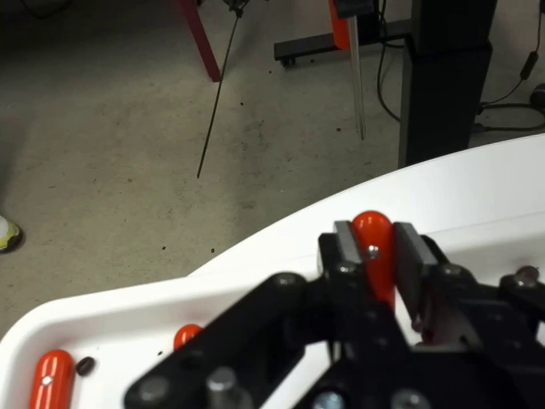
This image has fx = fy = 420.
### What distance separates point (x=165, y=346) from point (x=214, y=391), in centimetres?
It's about 15.0 cm.

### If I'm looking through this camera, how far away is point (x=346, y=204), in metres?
Maybe 0.245 m.

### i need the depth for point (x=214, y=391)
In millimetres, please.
Around 87 mm.

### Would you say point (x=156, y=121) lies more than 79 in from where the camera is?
no

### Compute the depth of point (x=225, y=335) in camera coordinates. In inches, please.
Depth: 3.9 in.

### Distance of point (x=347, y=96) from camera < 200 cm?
yes

